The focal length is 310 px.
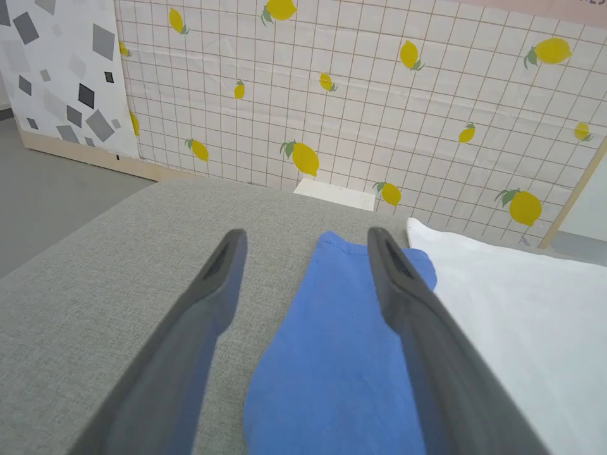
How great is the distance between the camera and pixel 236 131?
906 millimetres

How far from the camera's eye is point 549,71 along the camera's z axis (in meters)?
0.65

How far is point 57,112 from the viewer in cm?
104.5

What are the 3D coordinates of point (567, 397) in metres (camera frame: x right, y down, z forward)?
(0.169, 0.109, 0.198)

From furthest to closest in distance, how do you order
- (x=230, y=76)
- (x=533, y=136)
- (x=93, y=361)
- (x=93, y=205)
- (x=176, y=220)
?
1. (x=93, y=205)
2. (x=230, y=76)
3. (x=533, y=136)
4. (x=176, y=220)
5. (x=93, y=361)

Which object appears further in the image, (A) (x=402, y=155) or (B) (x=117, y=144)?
(B) (x=117, y=144)

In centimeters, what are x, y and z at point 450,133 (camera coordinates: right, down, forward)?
(36.1, -23.4, 76.4)

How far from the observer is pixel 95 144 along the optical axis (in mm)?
1077

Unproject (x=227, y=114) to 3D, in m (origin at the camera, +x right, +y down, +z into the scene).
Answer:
(-0.220, -0.331, 0.884)

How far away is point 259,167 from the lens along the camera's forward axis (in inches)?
37.53

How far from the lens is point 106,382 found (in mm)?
183

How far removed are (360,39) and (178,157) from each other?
0.66m

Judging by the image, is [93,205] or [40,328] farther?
[93,205]

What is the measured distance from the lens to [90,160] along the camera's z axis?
3.714 feet

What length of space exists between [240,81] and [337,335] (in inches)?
31.06

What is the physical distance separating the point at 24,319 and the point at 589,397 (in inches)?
15.31

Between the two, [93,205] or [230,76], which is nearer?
[230,76]

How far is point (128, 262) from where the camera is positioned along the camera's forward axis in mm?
272

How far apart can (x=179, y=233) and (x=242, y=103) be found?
649mm

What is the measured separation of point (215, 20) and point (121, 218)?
2.181ft

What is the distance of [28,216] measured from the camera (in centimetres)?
89.5

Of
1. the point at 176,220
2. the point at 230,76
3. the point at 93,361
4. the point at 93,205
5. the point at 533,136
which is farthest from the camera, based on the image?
the point at 93,205

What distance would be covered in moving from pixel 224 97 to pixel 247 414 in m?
0.85
